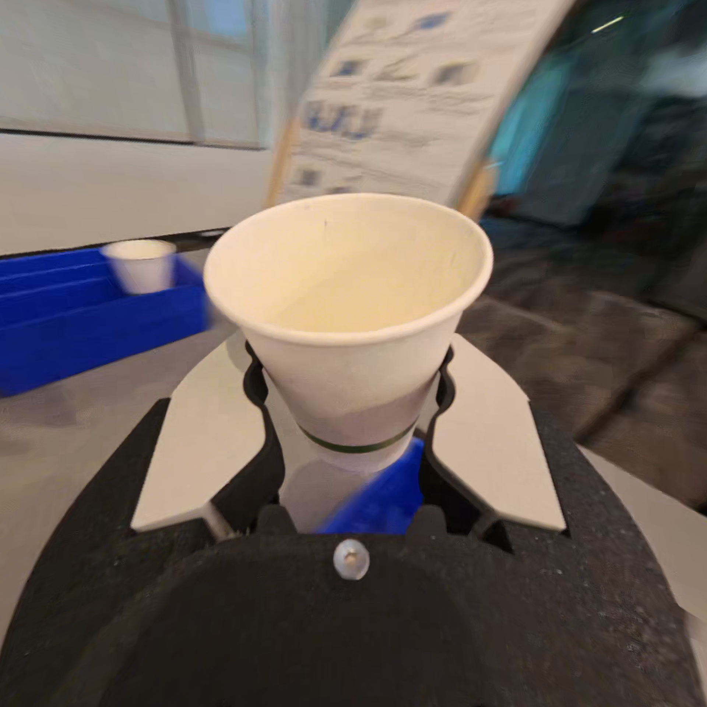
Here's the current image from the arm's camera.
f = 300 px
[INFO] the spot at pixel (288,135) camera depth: 455 mm
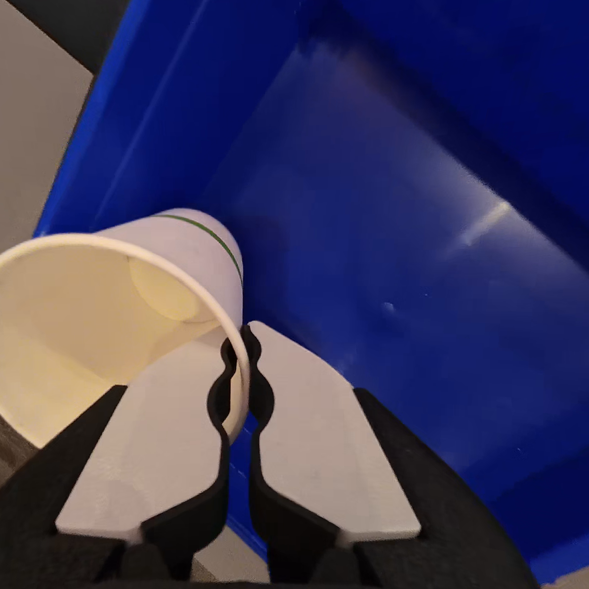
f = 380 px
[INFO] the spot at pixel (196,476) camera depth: 66 mm
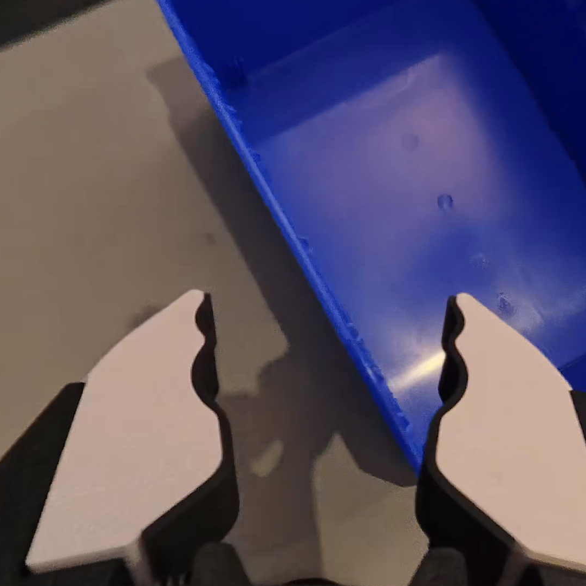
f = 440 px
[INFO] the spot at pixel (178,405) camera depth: 85 mm
